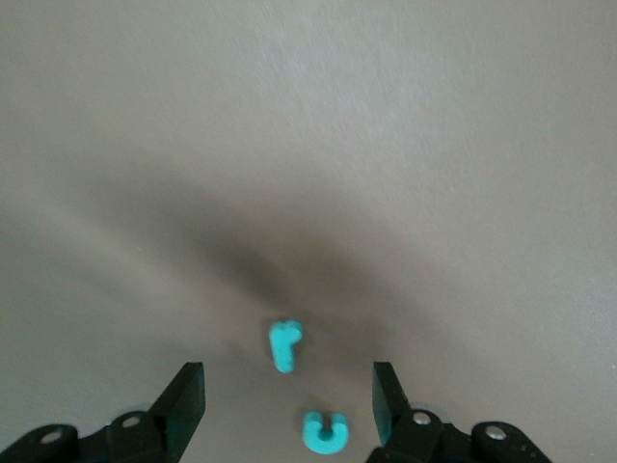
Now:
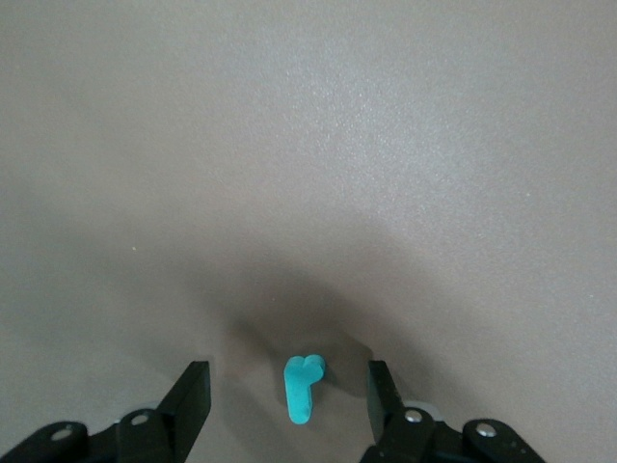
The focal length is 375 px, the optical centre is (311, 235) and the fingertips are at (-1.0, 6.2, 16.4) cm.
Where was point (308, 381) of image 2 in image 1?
[289, 341]
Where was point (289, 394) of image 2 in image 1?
[274, 351]
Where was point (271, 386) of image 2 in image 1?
[257, 344]
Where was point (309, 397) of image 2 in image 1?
[292, 353]
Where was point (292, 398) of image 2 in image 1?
[277, 354]
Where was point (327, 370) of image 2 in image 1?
[304, 332]
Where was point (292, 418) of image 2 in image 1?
[279, 368]
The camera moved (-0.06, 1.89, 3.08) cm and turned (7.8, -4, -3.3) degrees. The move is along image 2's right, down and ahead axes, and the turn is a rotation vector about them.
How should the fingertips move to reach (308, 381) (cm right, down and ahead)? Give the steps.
Same point in image 1: (289, 341)
Lens distortion: small, but the parallax is too slight for a reliable depth
Estimated depth: about 14.5 cm
Right of the camera = (x - centre x) * depth / focal length = (308 - 311) * 14.5 / 375 = -0.1 cm
Down from the camera = (y - centre y) * depth / focal length = (381 - 235) * 14.5 / 375 = 5.6 cm
Offset = (right, down, depth) - fingertips = (-0.1, 5.6, 14.5) - (-1.0, 6.2, 16.4) = (0.9, -0.6, -1.9) cm
Would the fingertips close on that exact spot? yes
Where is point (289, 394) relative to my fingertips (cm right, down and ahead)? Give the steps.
Same point in image 1: (274, 351)
Lens distortion: small
With the camera's turn undone = (274, 351) rotated by (-7.8, 4, 3.3) degrees = (291, 407)
Disparity in y = 407 - 394 = 13 px
Pixels from centre = 407 - 235 = 172 px
Depth = (focal length * move down - pixels from centre * move ahead) / disparity = (375 * 1.89 - 172 * 3.08) / 13 = (708.75 - 529.76) / 13 = 178.99 / 13 = 13.8 cm
Right of the camera = (x - centre x) * depth / focal length = (289 - 311) * 13.8 / 375 = -0.8 cm
Down from the camera = (y - centre y) * depth / focal length = (394 - 235) * 13.8 / 375 = 5.9 cm
Offset = (right, down, depth) - fingertips = (-0.8, 5.9, 13.8) - (-1.0, 6.2, 16.4) = (0.2, -0.3, -2.6) cm
Would the fingertips close on that exact spot? maybe
